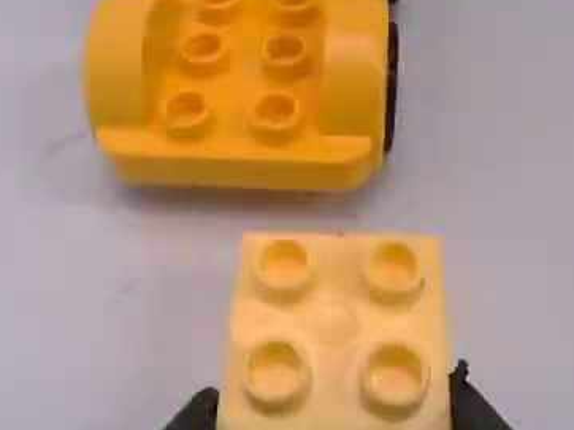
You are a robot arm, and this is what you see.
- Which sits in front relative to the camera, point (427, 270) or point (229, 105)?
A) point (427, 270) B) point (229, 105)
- A)
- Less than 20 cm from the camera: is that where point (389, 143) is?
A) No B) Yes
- B)
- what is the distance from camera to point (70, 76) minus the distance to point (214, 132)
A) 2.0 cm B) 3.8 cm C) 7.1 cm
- B)
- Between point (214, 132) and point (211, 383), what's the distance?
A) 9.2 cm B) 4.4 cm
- B)
